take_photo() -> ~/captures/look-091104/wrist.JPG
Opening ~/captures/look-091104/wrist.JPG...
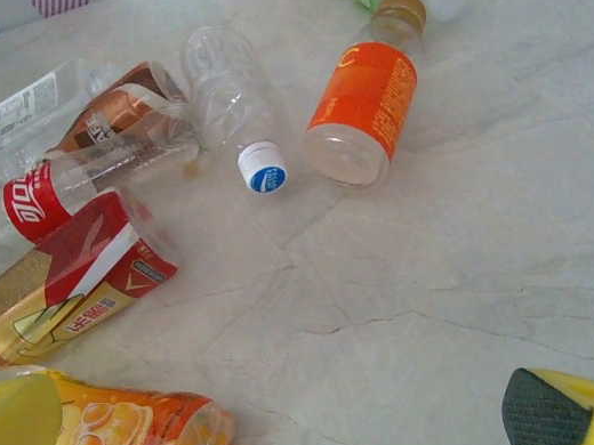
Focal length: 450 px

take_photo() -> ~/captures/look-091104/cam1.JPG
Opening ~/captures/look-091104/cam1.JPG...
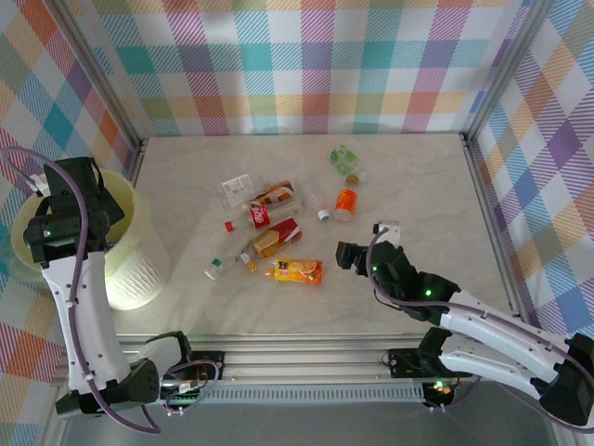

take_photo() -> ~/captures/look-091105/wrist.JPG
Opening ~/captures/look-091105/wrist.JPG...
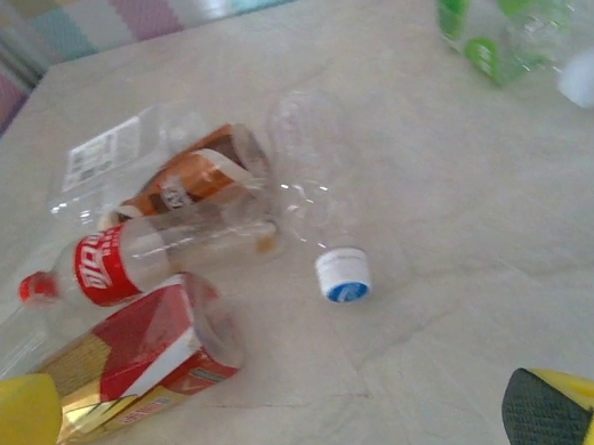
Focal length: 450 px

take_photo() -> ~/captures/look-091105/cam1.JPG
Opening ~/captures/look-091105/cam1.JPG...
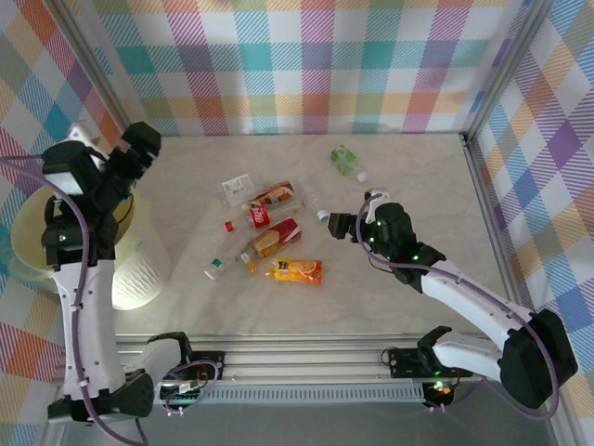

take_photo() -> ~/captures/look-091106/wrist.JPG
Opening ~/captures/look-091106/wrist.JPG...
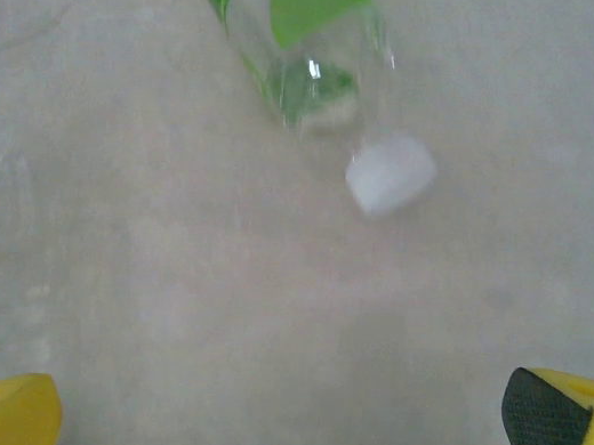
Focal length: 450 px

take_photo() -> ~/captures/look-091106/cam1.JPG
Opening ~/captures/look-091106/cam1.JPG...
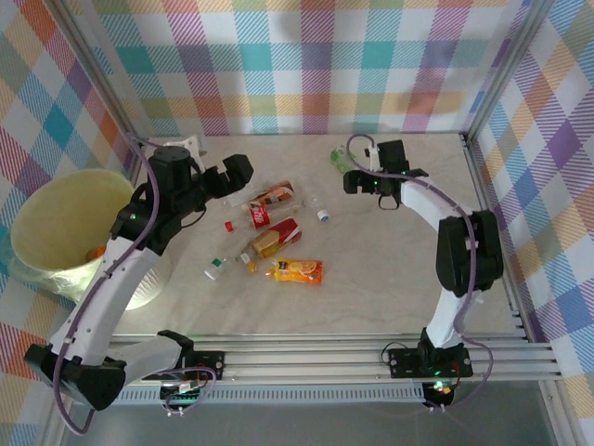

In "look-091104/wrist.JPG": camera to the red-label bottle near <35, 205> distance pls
~33.5 centimetres
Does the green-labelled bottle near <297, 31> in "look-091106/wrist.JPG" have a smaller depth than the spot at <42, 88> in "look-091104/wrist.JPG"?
Yes
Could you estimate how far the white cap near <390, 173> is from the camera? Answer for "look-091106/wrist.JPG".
~16.9 centimetres
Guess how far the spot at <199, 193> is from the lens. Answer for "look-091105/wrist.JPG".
~34.2 centimetres
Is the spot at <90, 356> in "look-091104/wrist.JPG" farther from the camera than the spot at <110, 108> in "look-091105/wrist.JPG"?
No
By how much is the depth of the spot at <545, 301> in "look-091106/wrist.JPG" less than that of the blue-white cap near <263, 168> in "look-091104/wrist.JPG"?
10.8 centimetres
